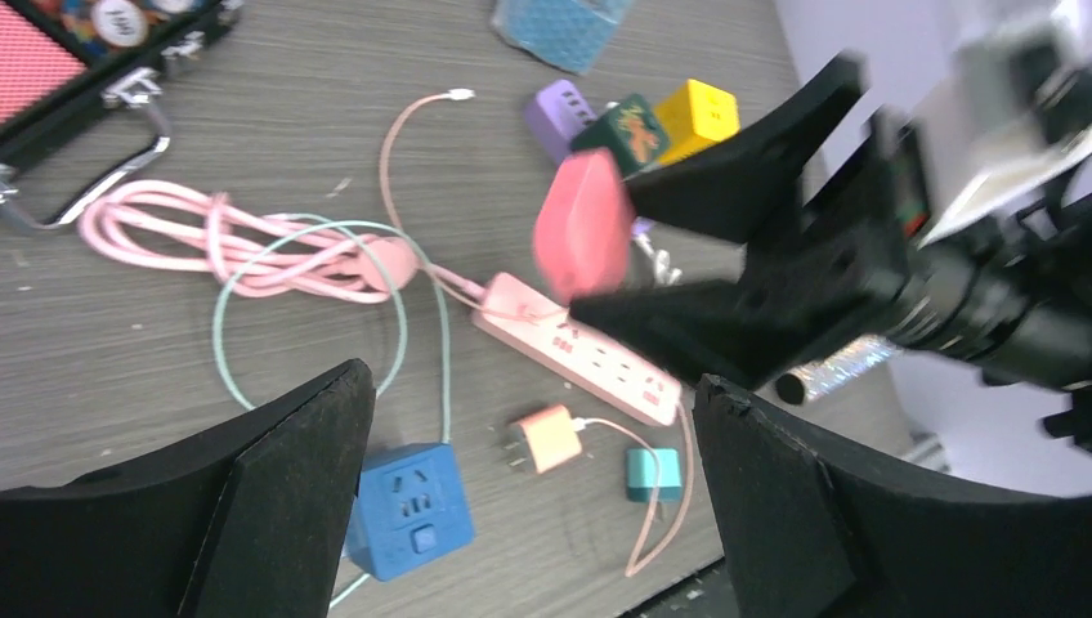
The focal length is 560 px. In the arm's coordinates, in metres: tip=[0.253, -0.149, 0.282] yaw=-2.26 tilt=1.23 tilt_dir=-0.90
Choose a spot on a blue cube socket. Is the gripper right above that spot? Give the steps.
Blue cube socket: at (411, 524)
Where the gripper would land: (332, 441)
Offset right in the picture ≈ 0.030 m
Offset up in the picture ≈ -0.049 m
Picture right, in the arm's axes = (cos(yaw), sin(yaw)) = (cos(-2.26), sin(-2.26)) = (-0.636, -0.772)
Picture up, in the arm's axes = (-sin(yaw), cos(yaw)) = (0.772, -0.636)
Move = offset right × picture right + offset up × picture up = 0.030 × (-0.636, -0.772) + (-0.049) × (0.772, -0.636) = (-0.057, 0.008) m
Target = tip + move = (0.253, -0.149) + (-0.057, 0.008) = (0.196, -0.141) m
Length of the move = √((-0.057)² + 0.008²) = 0.058 m
Lined up (within 0.02 m)? 0.058 ≥ 0.02, so no
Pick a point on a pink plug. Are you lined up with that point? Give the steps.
Pink plug: at (585, 218)
Where the gripper would land: (332, 441)
Offset right in the picture ≈ 0.047 m
Offset up in the picture ≈ 0.078 m
Picture right, in the arm's axes = (cos(yaw), sin(yaw)) = (cos(-2.26), sin(-2.26)) = (-0.636, -0.772)
Picture up, in the arm's axes = (-sin(yaw), cos(yaw)) = (0.772, -0.636)
Move = offset right × picture right + offset up × picture up = 0.047 × (-0.636, -0.772) + 0.078 × (0.772, -0.636) = (0.030, -0.086) m
Target = tip + move = (0.253, -0.149) + (0.030, -0.086) = (0.283, -0.235) m
Length of the move = √(0.030² + (-0.086)²) = 0.091 m
Lined up (within 0.02 m)? 0.091 ≥ 0.02, so no
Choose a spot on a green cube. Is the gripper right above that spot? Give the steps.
Green cube: at (627, 131)
Where the gripper would land: (332, 441)
Offset right in the picture ≈ 0.187 m
Offset up in the picture ≈ 0.250 m
Picture right, in the arm's axes = (cos(yaw), sin(yaw)) = (cos(-2.26), sin(-2.26)) = (-0.636, -0.772)
Picture up, in the arm's axes = (-sin(yaw), cos(yaw)) = (0.772, -0.636)
Move = offset right × picture right + offset up × picture up = 0.187 × (-0.636, -0.772) + 0.250 × (0.772, -0.636) = (0.074, -0.303) m
Target = tip + move = (0.253, -0.149) + (0.074, -0.303) = (0.327, -0.452) m
Length of the move = √(0.074² + (-0.303)²) = 0.312 m
Lined up (within 0.02 m)? 0.312 ≥ 0.02, so no
